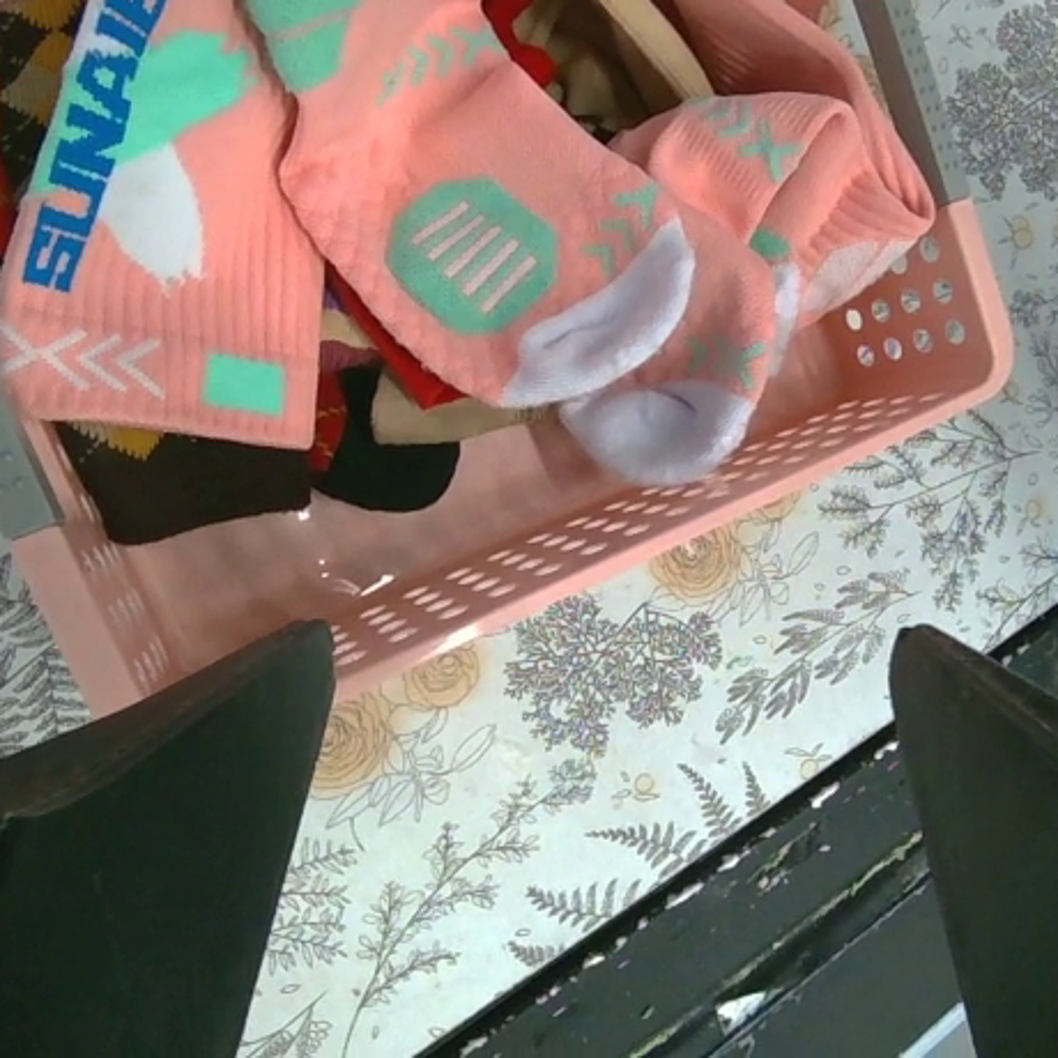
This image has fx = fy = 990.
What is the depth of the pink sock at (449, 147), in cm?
29.5
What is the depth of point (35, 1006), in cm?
7.5
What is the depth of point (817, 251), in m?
0.324
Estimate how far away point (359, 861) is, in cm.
33.1
